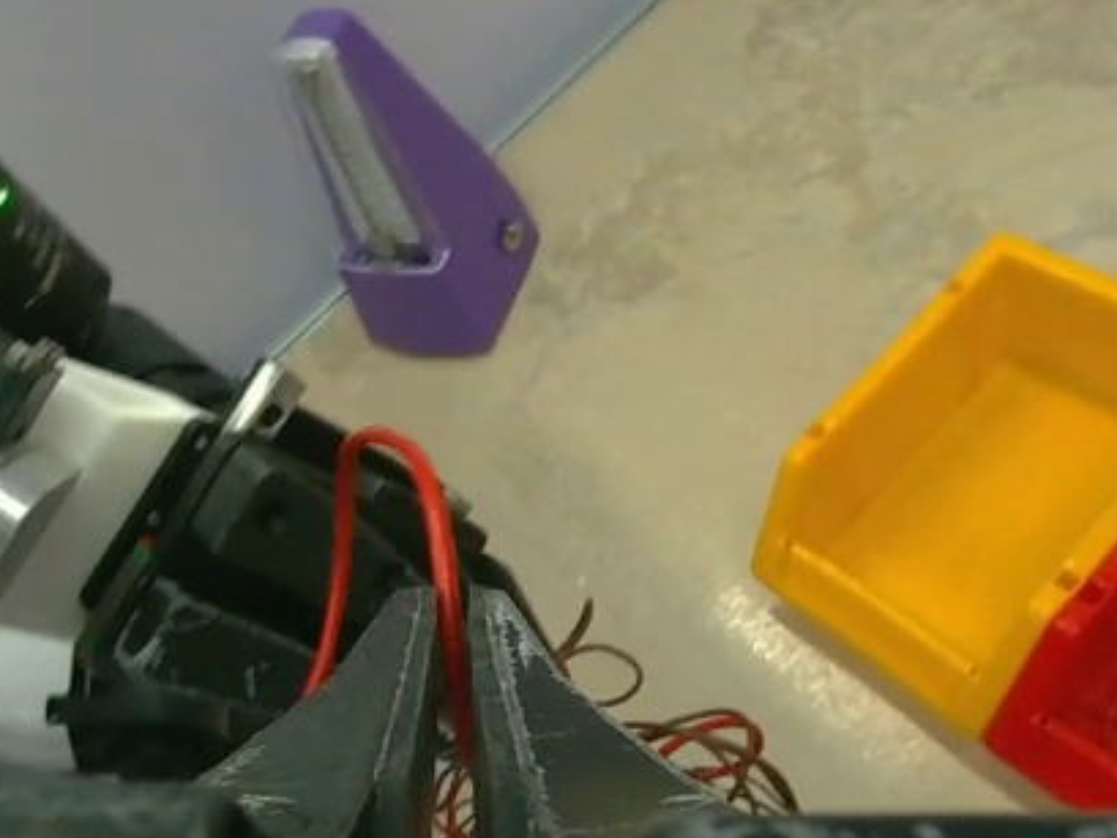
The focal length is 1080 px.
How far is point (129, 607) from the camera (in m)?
0.228
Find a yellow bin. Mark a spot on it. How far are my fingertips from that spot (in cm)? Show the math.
Where the fingertips would meet: pixel (451, 612), depth ≈ 14.9 cm
Yellow bin: pixel (946, 506), depth ≈ 49.3 cm
Forward = object depth − fingertip depth = 49.3 − 14.9 = 34.4 cm
Right of the fingertips ≈ 22.5 cm
Down from the fingertips ≈ -0.7 cm
Total distance = √(forward² + right² + down²) = √(34.4² + 22.5² + (-0.7)²) = 41.1 cm
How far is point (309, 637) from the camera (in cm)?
25.1
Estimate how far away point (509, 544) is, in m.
0.586
